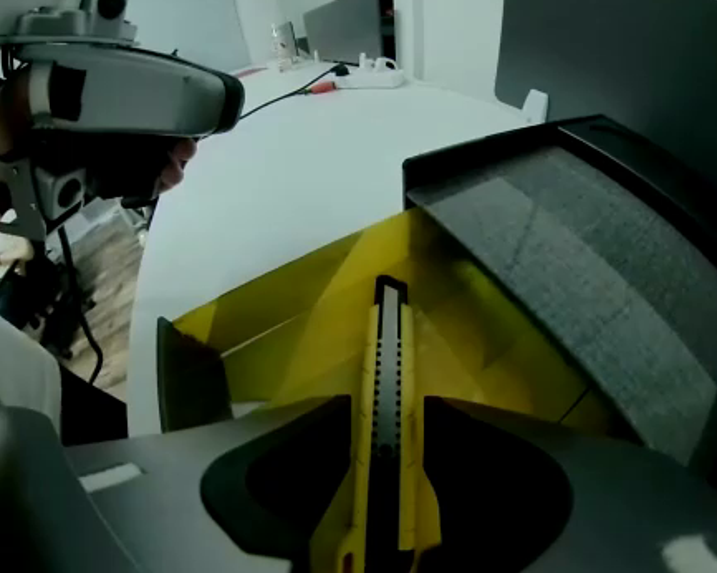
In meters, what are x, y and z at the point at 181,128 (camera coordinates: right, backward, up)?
(-0.067, -0.074, 0.057)

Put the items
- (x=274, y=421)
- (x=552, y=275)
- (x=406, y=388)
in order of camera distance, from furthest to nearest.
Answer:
(x=406, y=388), (x=552, y=275), (x=274, y=421)

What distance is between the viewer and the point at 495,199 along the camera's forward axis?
120mm

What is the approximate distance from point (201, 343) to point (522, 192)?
21.1 cm

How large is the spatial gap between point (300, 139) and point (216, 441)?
0.393m

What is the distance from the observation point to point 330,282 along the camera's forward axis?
156mm

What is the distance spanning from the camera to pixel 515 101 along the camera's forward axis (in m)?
0.303

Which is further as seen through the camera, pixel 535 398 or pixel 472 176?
pixel 472 176

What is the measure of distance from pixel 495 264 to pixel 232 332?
15.1 cm

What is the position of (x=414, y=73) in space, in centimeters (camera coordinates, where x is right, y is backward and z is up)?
(15.0, -57.9, 62.2)

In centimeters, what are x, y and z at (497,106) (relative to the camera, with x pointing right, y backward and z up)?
(24.9, -35.4, 33.3)

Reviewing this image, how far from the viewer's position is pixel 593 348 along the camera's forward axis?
0.069 meters

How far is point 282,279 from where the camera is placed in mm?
139

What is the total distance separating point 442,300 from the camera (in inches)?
5.99

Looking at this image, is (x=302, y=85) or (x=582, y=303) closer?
(x=582, y=303)

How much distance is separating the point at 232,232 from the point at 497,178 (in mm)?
234

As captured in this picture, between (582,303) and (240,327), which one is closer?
(582,303)

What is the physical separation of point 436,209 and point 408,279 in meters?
0.055

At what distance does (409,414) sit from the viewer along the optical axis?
0.381 feet

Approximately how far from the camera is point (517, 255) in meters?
0.098

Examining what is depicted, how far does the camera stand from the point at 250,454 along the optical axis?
0.154 feet

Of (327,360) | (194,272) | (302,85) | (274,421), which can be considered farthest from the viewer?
(302,85)
